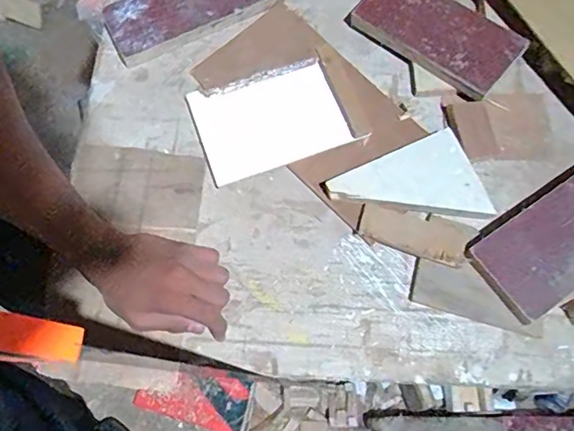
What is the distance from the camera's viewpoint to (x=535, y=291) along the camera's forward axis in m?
0.498

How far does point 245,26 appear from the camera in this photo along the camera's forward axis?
2.152 ft

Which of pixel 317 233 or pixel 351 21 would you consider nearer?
pixel 317 233

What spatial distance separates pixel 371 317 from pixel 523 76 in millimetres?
359

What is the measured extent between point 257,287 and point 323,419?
0.695 meters

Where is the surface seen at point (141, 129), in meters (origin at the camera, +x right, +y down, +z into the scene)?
(-0.175, -0.104, 0.605)

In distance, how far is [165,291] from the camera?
18.98 inches

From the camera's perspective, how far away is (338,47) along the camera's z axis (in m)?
0.639

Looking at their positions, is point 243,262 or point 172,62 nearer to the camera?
point 243,262

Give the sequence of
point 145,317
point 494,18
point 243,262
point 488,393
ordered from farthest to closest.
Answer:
point 488,393, point 494,18, point 243,262, point 145,317

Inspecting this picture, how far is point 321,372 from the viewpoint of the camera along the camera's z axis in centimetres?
50.0

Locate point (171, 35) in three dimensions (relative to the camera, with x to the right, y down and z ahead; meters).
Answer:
(-0.144, -0.223, 0.623)

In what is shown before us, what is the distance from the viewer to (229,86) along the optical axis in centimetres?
60.6

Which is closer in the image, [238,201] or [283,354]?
[283,354]

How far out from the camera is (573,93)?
0.594 m

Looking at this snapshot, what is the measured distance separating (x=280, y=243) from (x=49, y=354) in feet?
0.936

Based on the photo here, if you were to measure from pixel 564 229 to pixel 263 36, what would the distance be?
1.371 ft

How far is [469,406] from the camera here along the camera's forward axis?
3.473 feet

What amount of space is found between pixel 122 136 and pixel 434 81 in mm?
381

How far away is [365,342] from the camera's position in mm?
511

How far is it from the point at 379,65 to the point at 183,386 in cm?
82.6

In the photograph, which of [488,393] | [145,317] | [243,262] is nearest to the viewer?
[145,317]

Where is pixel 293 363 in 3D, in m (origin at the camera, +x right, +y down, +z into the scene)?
(0.006, 0.149, 0.504)
